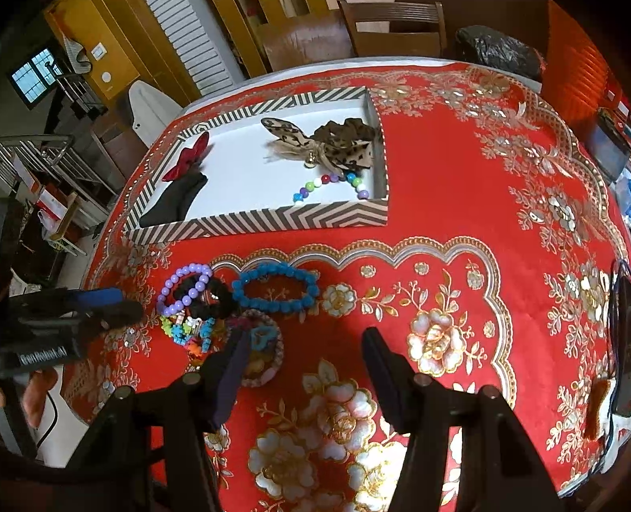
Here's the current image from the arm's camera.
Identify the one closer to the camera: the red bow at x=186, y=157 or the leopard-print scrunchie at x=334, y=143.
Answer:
The leopard-print scrunchie.
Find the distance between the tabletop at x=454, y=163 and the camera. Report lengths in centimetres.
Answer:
22.8 cm.
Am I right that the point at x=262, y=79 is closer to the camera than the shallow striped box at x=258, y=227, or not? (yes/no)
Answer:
No.
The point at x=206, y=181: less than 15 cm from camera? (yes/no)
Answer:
No.
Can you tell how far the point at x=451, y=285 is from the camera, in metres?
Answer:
0.170 m.
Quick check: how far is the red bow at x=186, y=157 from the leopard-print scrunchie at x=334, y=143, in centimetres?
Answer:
20.7 cm.
